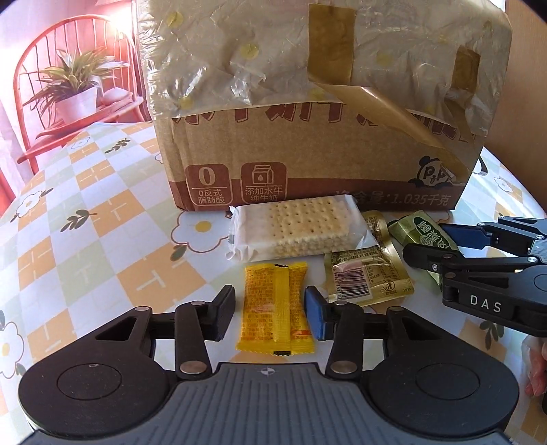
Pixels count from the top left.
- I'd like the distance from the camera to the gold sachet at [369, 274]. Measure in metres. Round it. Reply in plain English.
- The range from the camera to the gold sachet at [369, 274] is 0.17m.
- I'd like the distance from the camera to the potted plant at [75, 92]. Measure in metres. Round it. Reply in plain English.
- The range from the camera to the potted plant at [75, 92] is 0.50m.
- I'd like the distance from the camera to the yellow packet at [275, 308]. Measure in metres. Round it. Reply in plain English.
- The range from the camera to the yellow packet at [275, 308] is 0.15m.
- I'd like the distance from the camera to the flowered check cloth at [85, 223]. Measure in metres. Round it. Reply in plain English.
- The range from the camera to the flowered check cloth at [85, 223] is 0.22m.
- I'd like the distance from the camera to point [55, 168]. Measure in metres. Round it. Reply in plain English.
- The range from the camera to point [55, 168] is 0.31m.
